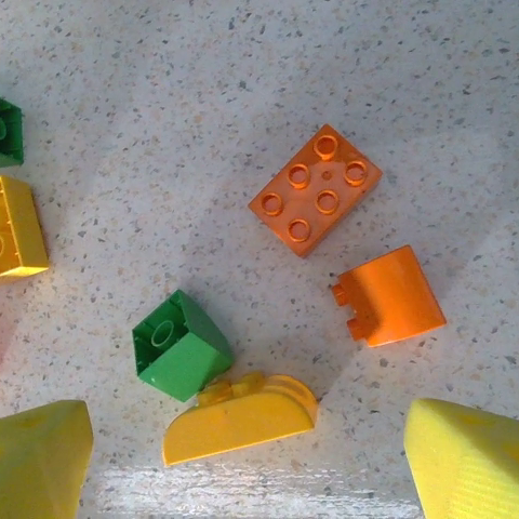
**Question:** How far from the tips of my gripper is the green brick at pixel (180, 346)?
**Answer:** 8.4 centimeters

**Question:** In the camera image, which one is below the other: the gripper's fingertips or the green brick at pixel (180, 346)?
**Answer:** the gripper's fingertips

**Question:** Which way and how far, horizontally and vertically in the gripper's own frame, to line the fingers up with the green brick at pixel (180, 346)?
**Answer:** left 2.6 centimeters and down 3.5 centimeters

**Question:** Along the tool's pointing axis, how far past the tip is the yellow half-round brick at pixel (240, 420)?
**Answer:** 5.3 centimeters

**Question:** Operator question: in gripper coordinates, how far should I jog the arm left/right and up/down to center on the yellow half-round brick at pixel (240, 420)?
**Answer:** left 0.2 centimeters and down 5.5 centimeters

